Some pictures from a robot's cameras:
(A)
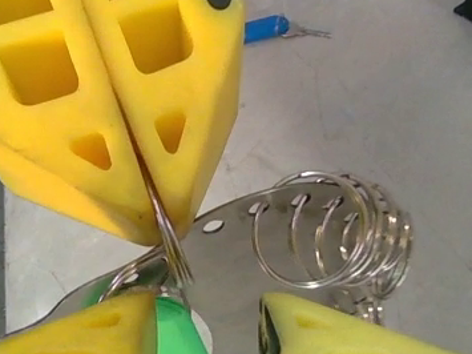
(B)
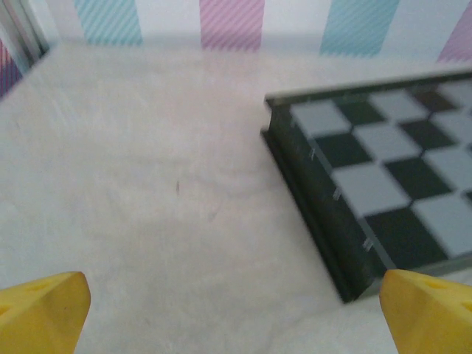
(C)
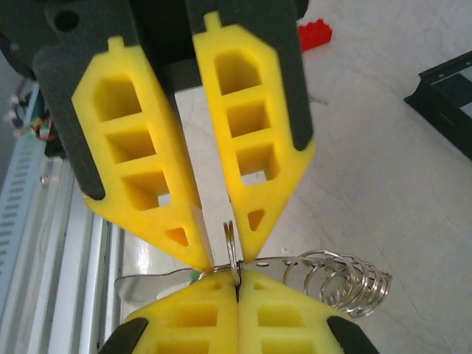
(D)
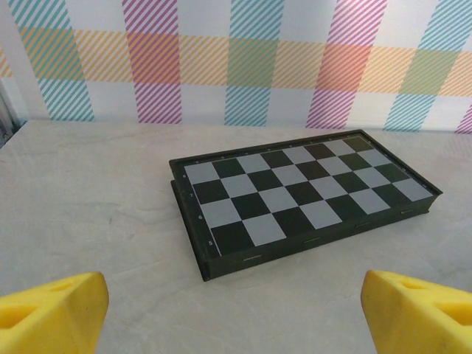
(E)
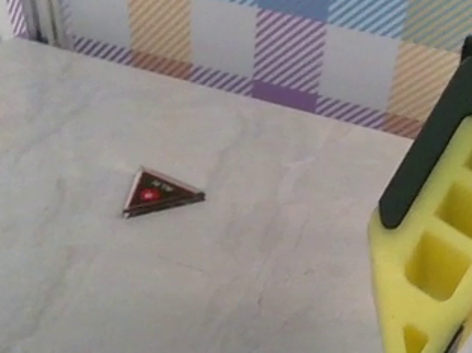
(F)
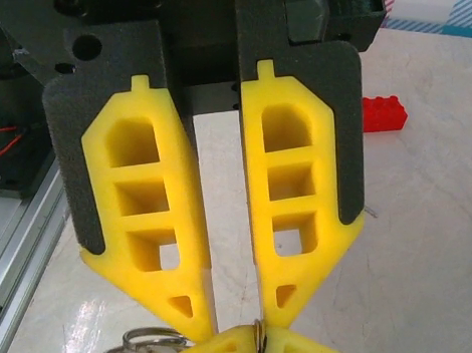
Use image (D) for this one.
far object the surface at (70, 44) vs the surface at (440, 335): The surface at (70, 44)
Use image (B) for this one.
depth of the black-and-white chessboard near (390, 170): 21.6 cm
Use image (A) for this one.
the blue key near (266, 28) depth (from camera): 40.1 cm
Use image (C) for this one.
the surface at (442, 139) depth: 33.4 cm
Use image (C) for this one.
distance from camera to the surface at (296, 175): 7.7 cm
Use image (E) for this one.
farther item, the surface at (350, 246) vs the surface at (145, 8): The surface at (145, 8)
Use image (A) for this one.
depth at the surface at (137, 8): 7.9 cm
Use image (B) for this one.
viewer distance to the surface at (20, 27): 40.7 cm
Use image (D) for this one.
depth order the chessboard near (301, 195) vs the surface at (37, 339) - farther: The chessboard near (301, 195)
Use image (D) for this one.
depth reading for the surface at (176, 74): 53.7 cm
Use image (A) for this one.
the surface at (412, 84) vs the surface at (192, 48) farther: The surface at (412, 84)
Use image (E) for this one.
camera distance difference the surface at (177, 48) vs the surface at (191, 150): 22.2 cm
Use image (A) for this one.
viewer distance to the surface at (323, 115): 35.8 cm
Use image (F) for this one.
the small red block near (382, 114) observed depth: 40.3 cm
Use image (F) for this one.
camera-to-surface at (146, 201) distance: 9.7 cm
